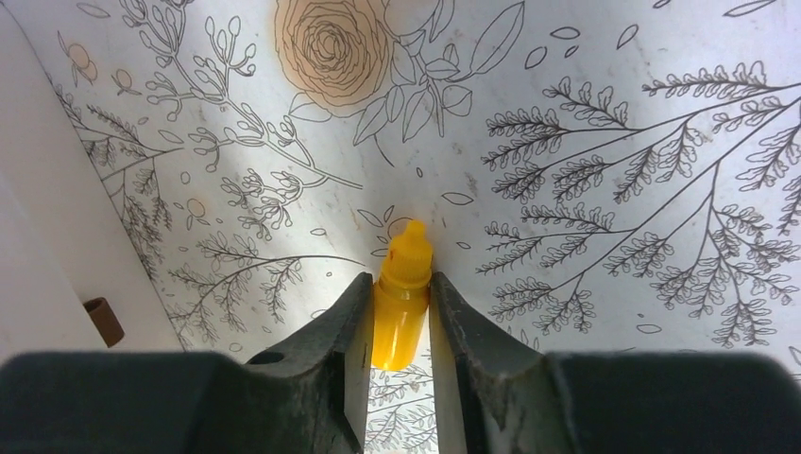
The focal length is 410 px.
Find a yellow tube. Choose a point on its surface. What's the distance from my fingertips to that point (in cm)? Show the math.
Where the fingertips would meet: pixel (402, 282), depth ≈ 14.9 cm
Yellow tube: pixel (401, 293), depth ≈ 14.1 cm
Forward = object depth - fingertip depth = 14.1 - 14.9 = -0.8 cm
Right of the fingertips ≈ 0.0 cm
Down from the fingertips ≈ 0.3 cm
Straight-line distance = √(forward² + right² + down²) = √((-0.8)² + 0.0² + 0.3²) = 0.9 cm
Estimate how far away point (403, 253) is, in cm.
13.9
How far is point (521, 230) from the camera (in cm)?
13.2
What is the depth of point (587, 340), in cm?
14.4
